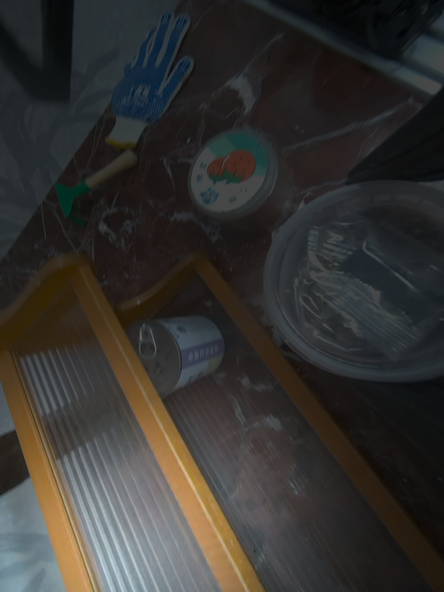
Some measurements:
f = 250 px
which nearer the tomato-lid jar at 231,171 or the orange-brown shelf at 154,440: The orange-brown shelf
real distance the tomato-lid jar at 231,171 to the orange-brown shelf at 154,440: 8.8 inches
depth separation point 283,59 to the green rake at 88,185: 4.2 inches
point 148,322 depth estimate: 9.7 inches
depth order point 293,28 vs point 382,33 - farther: Point 293,28
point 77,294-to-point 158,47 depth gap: 6.8 inches
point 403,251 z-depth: 3.3 inches
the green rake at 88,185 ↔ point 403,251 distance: 17.6 inches
